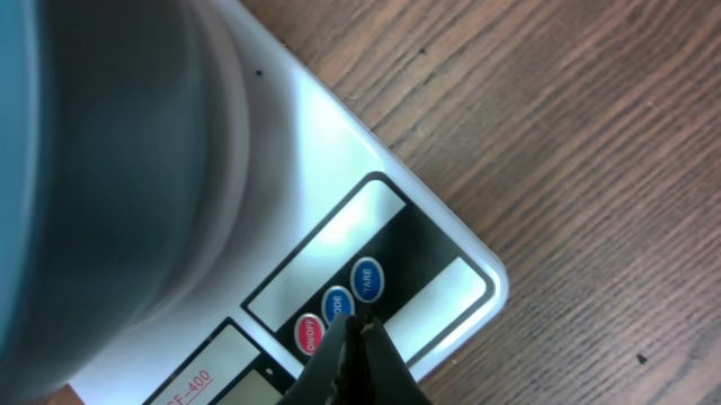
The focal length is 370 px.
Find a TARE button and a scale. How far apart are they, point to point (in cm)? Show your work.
TARE button: pixel (366, 273), depth ≈ 12.2 cm
Scale: pixel (349, 242), depth ≈ 12.1 cm
Difference in the image plane ≈ 1.2 cm
Depth difference = 12.2 − 12.1 = 0.1 cm
Total distance = √(difference in the image plane² + depth difference²) = √(1.2² + 0.1²) = 1.2 cm
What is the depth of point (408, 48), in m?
0.13
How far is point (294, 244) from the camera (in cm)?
12.3
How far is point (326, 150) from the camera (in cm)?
11.9
